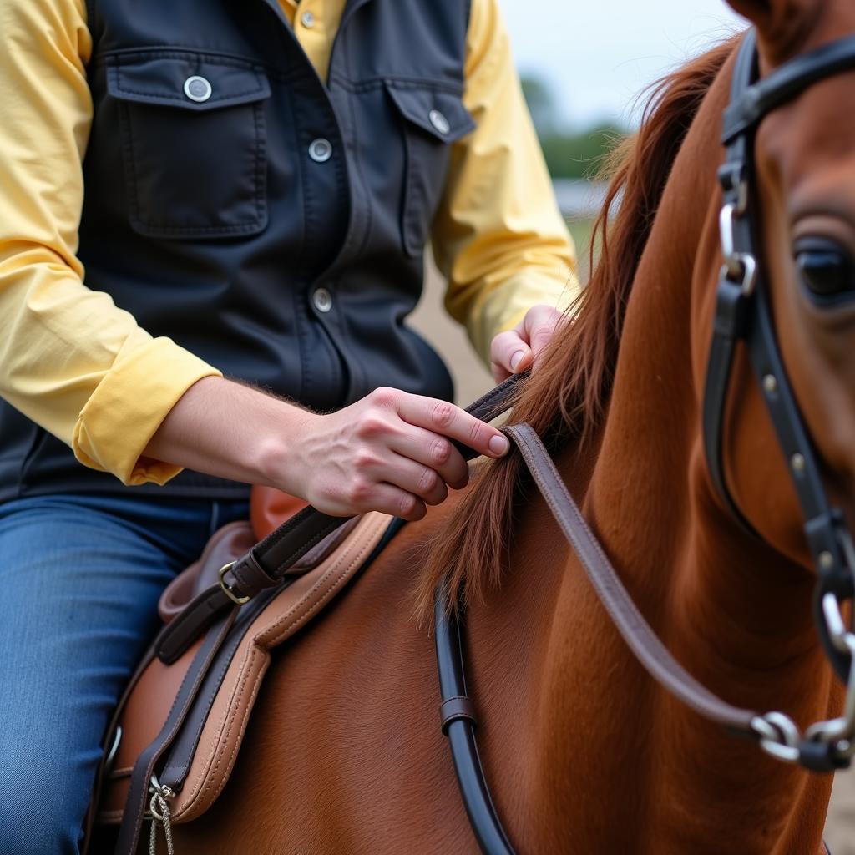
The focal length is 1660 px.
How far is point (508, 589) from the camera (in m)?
1.11
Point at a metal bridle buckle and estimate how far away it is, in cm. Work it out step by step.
Pixel: (732, 257)
Edge pixels: (722, 205), (746, 295)
Size in the image = √((746 - 722)² + (295 - 205)²) = 93 px
Actual size ≈ 5.0 cm
Depth = focal length · actual size / size in the image = 1660 · 5.0 / 93 = 89.2 cm
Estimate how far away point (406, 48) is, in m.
1.54
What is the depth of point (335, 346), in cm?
149.2
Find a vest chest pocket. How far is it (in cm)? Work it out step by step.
Pixel: (192, 143)
Edge pixels: (169, 50), (215, 237)
Size in the image = √((215 - 169)² + (237 - 50)²) = 193 px
Actual size ≈ 16.3 cm
Depth = focal length · actual size / size in the image = 1660 · 16.3 / 193 = 140.2 cm
